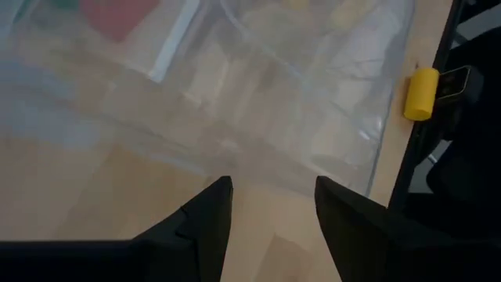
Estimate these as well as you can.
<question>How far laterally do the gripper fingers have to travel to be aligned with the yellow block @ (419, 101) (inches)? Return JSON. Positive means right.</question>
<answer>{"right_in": 7.8}</answer>
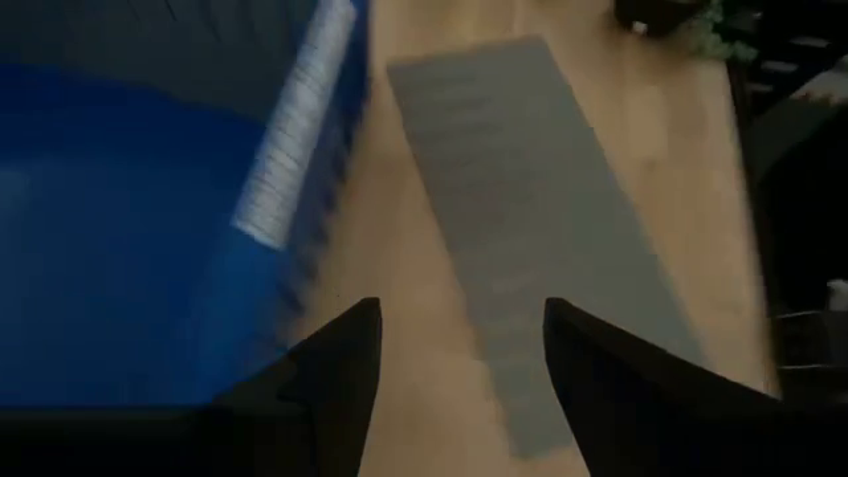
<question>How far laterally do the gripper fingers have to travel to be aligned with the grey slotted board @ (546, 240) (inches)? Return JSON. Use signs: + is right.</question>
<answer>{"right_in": 4.0}</answer>
